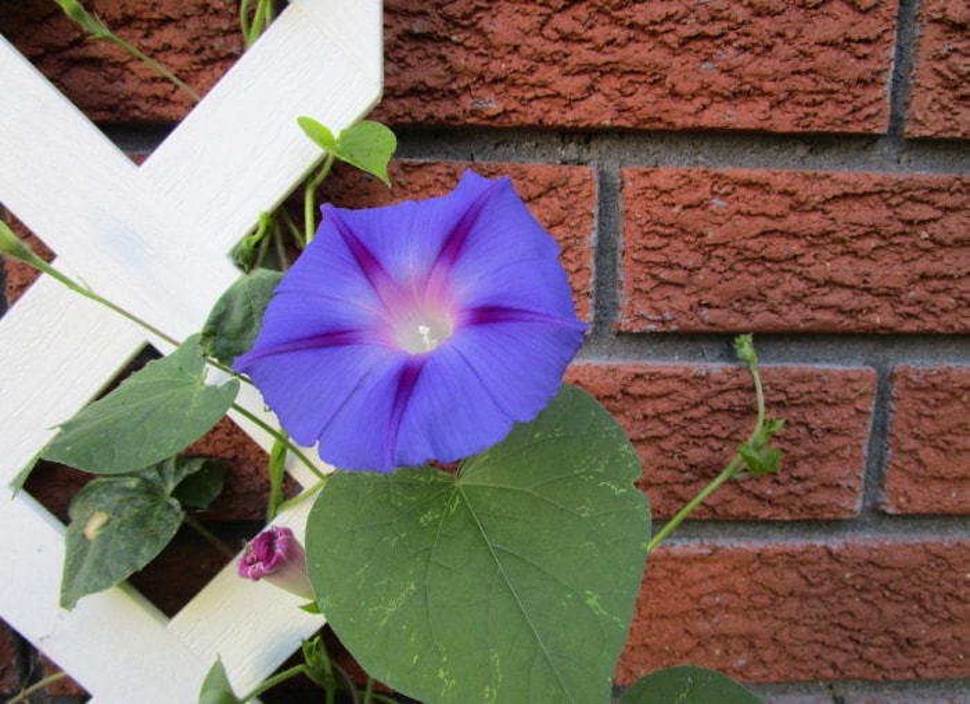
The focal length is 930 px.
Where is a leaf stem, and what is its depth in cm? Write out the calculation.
Location: (724, 473)
Edges: (649, 553), (764, 392)
Size in the image = sqrt((764 - 649)**2 + (553 - 392)**2) = 198 px
Real size ~ 6.4 cm
Depth = focal length * real size / size in the image = 930 * 6.4 / 198 = 30.1 cm
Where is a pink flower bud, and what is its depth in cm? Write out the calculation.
Location: (277, 561)
Edges: (251, 541), (313, 597)
Size in the image = sqrt((313 - 251)**2 + (597 - 541)**2) = 84 px
Real size ~ 2.5 cm
Depth = focal length * real size / size in the image = 930 * 2.5 / 84 = 27.7 cm
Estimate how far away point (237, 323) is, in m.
0.260
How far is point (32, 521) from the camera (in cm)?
30.5
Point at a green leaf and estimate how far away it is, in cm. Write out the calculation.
Location: (144, 416)
Edges: (51, 460), (233, 379)
Size in the image = sqrt((233 - 51)**2 + (460 - 379)**2) = 199 px
Real size ~ 5.4 cm
Depth = focal length * real size / size in the image = 930 * 5.4 / 199 = 25.2 cm
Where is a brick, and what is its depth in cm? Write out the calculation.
Location: (725, 416)
Edges: (567, 380), (863, 455)
Size in the image = sqrt((863 - 567)**2 + (455 - 380)**2) = 305 px
Real size ~ 11.1 cm
Depth = focal length * real size / size in the image = 930 * 11.1 / 305 = 33.8 cm
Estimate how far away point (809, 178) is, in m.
0.325
